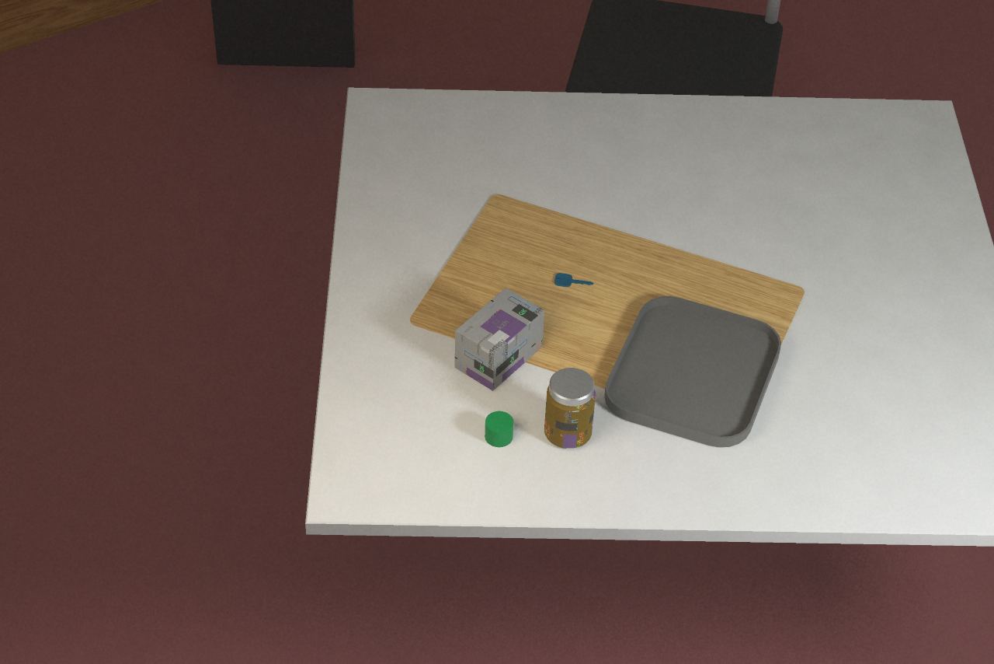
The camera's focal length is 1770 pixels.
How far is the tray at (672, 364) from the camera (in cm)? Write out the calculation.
Actual size ≈ 21.8 cm
Edges: (622, 349), (765, 392)
Apparent size = √((765 − 622)² + (392 − 349)²) = 149 px
Distance = focal length × actual size / apparent size = 1770 × 21.8 / 149 = 259.0 cm
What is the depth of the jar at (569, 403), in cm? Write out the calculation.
Actual size ≈ 11.6 cm
Edges: (566, 448), (573, 367)
Apparent size = √((573 − 566)² + (448 − 367)²) = 81 px
Distance = focal length × actual size / apparent size = 1770 × 11.6 / 81 = 253.5 cm
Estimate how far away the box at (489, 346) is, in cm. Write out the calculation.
Actual size ≈ 14.3 cm
Edges: (462, 371), (536, 305)
Apparent size = √((536 − 462)² + (371 − 305)²) = 99 px
Distance = focal length × actual size / apparent size = 1770 × 14.3 / 99 = 255.7 cm
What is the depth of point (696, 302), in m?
2.665
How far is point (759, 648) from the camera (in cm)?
337.5
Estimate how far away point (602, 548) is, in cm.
353.2
